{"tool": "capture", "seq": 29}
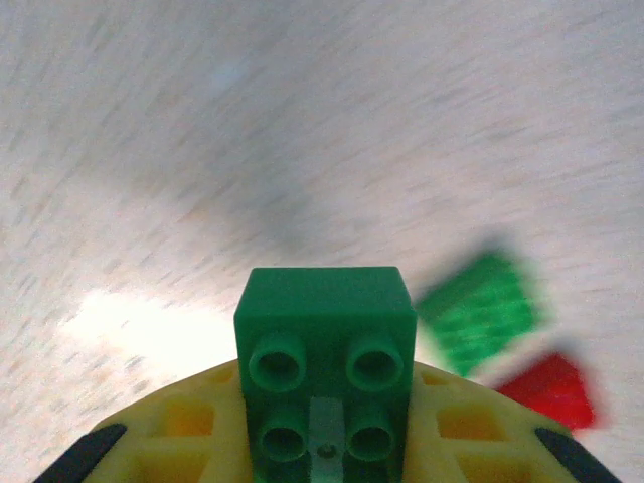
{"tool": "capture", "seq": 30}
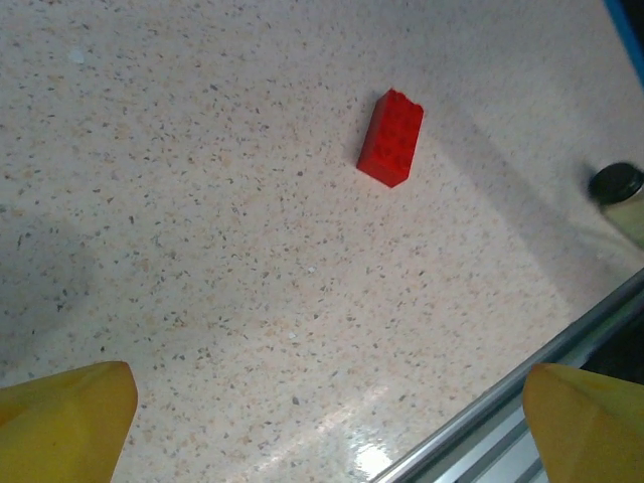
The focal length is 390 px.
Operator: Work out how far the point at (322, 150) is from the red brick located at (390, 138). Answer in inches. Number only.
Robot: 1.9
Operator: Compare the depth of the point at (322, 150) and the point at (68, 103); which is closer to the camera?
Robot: point at (68, 103)
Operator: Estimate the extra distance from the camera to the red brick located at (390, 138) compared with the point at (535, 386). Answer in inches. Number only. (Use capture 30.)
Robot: 7.1
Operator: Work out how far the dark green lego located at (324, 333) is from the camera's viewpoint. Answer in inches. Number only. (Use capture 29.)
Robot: 2.6
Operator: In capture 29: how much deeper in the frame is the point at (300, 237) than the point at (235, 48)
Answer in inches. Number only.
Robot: 0.8
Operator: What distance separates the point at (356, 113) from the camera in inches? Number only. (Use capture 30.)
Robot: 11.3
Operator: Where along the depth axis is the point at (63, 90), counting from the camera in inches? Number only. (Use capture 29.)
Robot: 4.7
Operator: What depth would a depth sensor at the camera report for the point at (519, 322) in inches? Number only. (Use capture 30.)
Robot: 12.3
